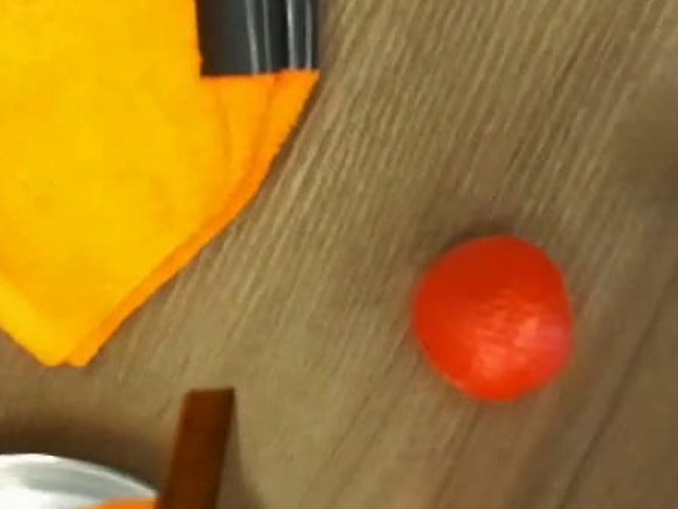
Prompt: Depth to the point at (139, 436), please.
Response: 326 mm.

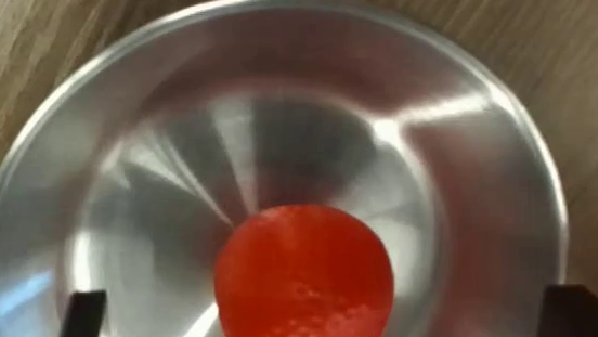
Prompt: Depth to the point at (170, 302), please.
Response: 205 mm.

